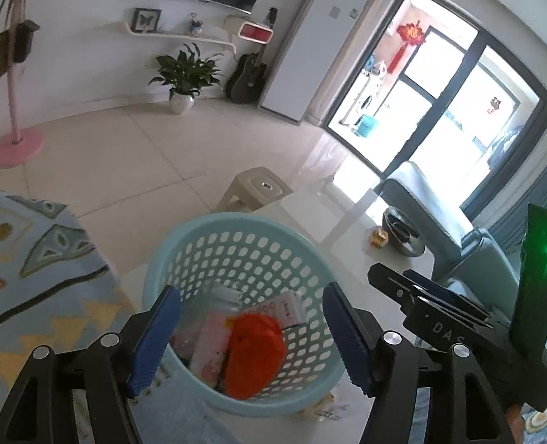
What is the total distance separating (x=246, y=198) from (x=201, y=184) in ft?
1.296

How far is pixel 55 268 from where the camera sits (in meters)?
0.118

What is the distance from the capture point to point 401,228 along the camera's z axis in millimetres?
1047

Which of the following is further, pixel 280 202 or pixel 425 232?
pixel 425 232

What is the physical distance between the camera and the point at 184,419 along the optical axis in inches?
4.27

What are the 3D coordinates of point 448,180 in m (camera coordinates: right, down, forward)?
(2.269, -0.529, 2.728)

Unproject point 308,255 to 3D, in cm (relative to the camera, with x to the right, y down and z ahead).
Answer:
(5.2, 4.9, 37.5)

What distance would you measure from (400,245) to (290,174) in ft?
3.296

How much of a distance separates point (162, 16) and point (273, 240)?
5.611ft

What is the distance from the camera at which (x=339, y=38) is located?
5.988 feet

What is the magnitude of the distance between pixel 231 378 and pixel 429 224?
1.522 meters

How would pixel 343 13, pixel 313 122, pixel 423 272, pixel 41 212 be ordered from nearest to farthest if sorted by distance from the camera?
pixel 41 212
pixel 423 272
pixel 343 13
pixel 313 122

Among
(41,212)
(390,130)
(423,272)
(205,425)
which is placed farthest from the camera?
(390,130)

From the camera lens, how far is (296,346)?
356mm

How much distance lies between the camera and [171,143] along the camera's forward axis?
1.415 metres

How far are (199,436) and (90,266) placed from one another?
13.0cm

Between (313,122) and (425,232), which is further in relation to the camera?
(313,122)

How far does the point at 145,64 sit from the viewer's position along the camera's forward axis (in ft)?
4.414

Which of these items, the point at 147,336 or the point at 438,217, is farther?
the point at 438,217

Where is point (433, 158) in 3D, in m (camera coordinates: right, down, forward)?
(2.047, -0.804, 2.740)

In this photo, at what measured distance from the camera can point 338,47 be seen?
6.206 feet

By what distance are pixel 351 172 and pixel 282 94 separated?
0.989 m

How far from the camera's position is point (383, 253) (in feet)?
3.060
